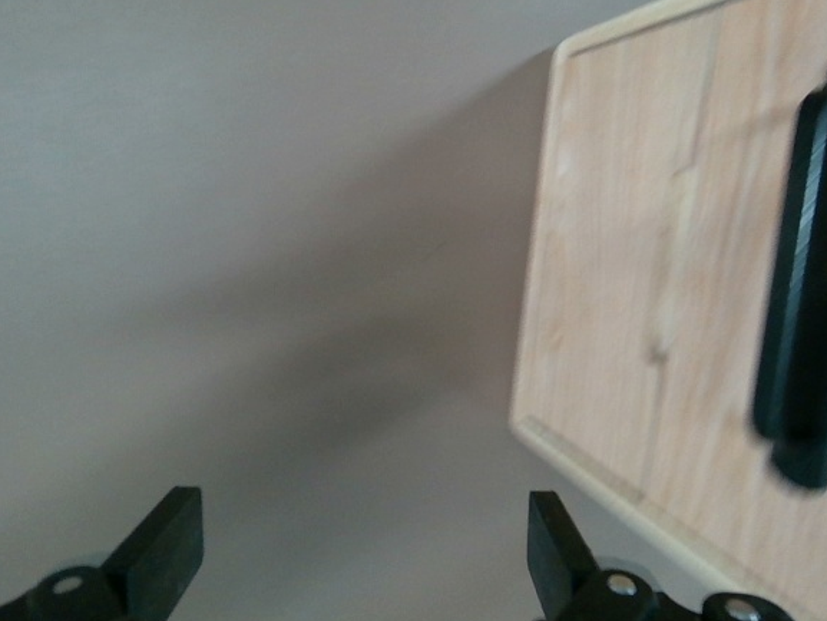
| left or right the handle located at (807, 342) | right |
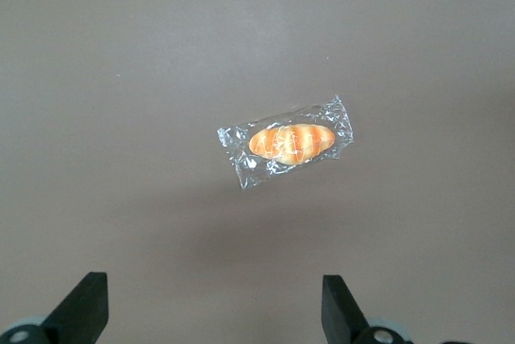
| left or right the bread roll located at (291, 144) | right |
